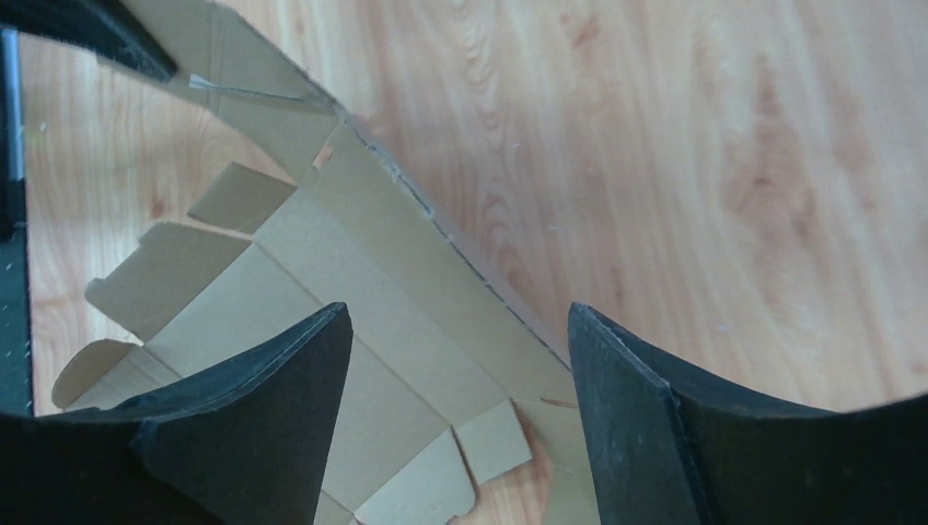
[INFO] the paper box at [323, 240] distance (gripper tips): 5.8 in.
